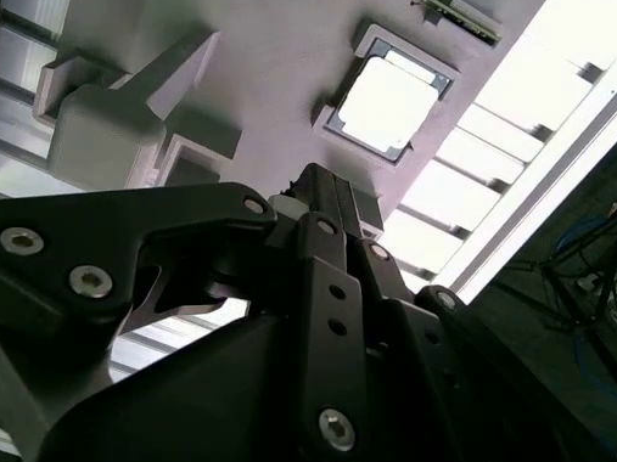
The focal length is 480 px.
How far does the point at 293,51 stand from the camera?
0.258m

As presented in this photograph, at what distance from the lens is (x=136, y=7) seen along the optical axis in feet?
0.806

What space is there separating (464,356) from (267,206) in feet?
0.191

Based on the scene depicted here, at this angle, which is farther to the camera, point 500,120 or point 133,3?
point 500,120

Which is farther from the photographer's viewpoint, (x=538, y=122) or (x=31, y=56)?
(x=538, y=122)

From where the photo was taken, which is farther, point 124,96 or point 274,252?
point 124,96

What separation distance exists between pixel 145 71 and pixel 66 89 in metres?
0.106

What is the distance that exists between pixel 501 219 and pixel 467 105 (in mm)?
88

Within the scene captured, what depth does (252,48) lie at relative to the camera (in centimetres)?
25.7

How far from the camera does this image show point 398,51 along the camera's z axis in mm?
248

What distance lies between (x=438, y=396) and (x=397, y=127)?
0.205 metres

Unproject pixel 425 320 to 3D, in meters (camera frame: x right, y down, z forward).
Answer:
(0.025, 0.019, 0.103)

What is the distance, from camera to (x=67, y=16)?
0.811ft

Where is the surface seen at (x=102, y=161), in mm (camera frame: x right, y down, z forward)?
(-61, -21, 141)

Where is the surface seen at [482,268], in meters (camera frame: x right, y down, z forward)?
(0.122, 0.026, 0.344)

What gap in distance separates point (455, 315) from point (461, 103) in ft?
0.615

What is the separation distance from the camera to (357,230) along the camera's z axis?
0.140 metres

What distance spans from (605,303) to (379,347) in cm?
112.5

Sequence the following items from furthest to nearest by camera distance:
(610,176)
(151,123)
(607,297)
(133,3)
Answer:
(610,176) → (607,297) → (133,3) → (151,123)

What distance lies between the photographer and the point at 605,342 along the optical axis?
1.010 meters

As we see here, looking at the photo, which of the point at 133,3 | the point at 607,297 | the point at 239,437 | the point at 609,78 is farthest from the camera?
the point at 607,297

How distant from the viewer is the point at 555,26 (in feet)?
0.846

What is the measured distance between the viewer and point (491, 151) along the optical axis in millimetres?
297
